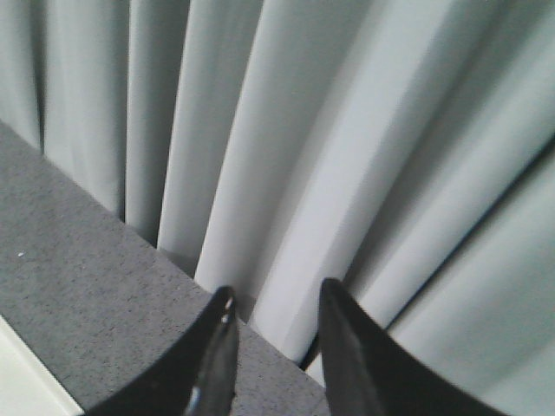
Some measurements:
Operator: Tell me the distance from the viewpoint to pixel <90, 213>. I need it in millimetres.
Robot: 634 millimetres.
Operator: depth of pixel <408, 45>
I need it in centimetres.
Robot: 29.5 centimetres.
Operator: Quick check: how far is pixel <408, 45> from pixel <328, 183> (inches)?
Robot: 5.6 inches.
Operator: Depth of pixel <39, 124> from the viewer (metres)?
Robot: 0.690 metres.
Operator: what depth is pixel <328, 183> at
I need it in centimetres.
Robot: 39.6 centimetres.
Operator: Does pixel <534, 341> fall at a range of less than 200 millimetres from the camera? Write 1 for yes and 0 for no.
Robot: 0
